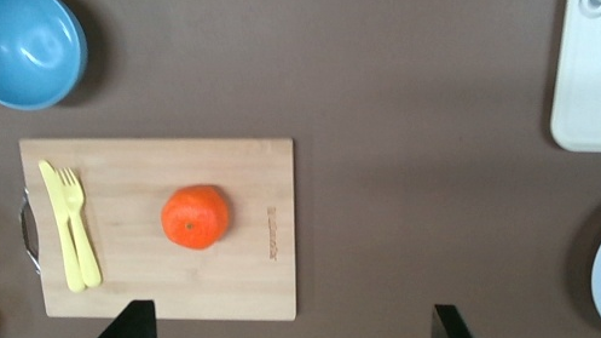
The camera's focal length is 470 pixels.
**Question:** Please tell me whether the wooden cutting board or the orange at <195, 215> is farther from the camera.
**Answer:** wooden cutting board

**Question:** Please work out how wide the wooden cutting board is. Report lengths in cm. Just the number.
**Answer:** 32.4

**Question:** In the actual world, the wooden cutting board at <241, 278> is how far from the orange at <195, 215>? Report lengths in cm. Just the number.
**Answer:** 12.6

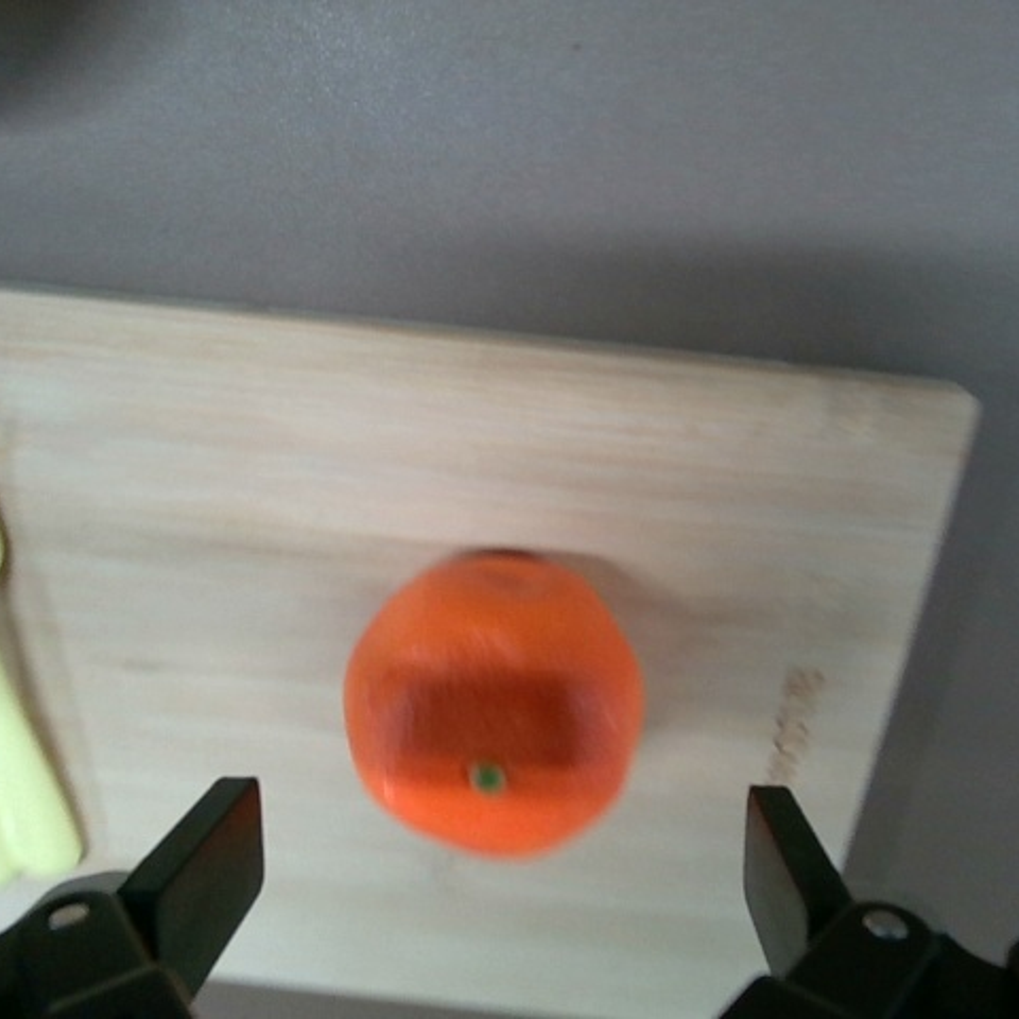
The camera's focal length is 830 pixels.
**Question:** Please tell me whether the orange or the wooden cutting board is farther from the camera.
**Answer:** wooden cutting board

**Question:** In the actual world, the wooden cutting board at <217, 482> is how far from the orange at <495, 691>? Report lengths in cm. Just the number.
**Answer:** 10.0

